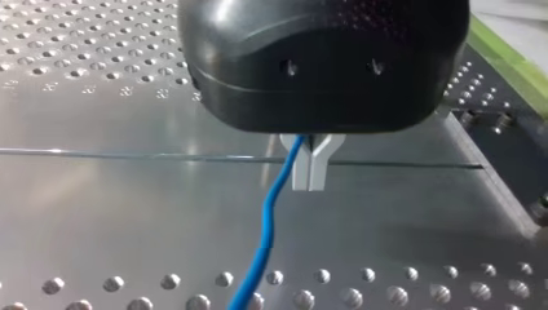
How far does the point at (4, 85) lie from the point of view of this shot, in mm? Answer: I'd estimate 213 mm.
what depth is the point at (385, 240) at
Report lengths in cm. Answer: 18.2 cm, roughly.
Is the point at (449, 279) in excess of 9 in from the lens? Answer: nope
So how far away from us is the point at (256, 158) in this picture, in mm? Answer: Estimated at 207 mm.
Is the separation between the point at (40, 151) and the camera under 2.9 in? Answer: nope
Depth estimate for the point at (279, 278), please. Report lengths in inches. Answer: Its depth is about 6.2 in.
